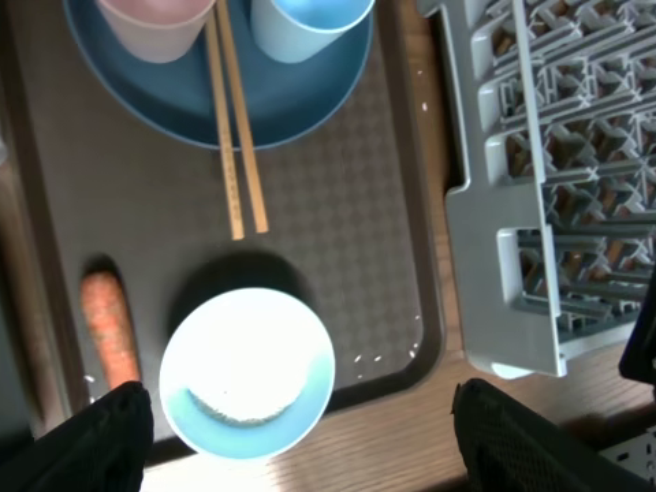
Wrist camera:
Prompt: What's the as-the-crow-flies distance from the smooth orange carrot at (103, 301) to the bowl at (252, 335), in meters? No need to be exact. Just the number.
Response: 0.11

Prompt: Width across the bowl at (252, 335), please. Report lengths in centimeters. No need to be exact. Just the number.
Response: 12

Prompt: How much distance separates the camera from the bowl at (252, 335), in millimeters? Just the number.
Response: 333

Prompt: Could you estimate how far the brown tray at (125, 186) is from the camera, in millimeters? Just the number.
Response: 316

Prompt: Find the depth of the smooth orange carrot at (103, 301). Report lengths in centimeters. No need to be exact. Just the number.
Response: 29

